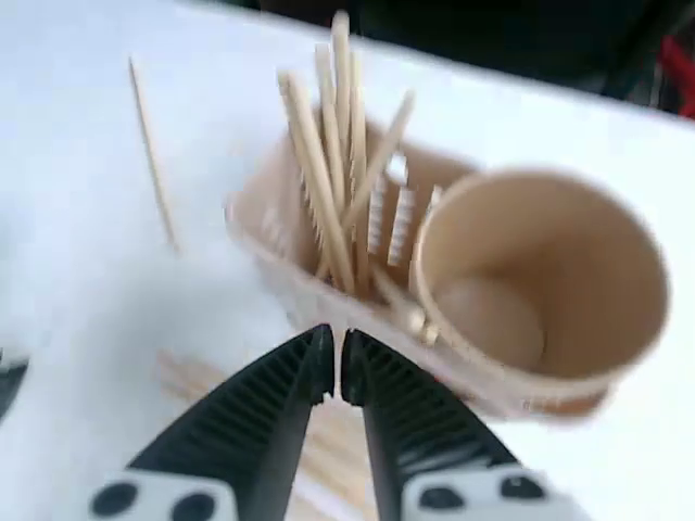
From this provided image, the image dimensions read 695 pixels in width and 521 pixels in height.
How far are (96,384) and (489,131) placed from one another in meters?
0.335

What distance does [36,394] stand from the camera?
1.035ft

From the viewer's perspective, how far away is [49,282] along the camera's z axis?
34.4cm

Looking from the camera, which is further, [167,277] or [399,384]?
[167,277]

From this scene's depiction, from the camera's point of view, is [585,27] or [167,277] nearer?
[167,277]

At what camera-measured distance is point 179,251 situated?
351mm

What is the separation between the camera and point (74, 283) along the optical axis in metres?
0.343

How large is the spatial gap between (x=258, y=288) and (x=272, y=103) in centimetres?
16.0

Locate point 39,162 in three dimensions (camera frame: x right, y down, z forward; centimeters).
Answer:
(-24.9, -7.7, 38.3)

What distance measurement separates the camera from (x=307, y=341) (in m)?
0.129

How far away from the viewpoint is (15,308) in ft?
1.106

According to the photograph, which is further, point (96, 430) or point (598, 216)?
point (96, 430)

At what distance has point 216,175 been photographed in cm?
37.5

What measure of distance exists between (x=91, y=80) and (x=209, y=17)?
115mm

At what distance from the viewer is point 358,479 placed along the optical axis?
29.2 centimetres

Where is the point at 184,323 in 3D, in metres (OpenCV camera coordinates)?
(-0.117, 0.043, 0.331)

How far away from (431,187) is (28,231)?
306mm
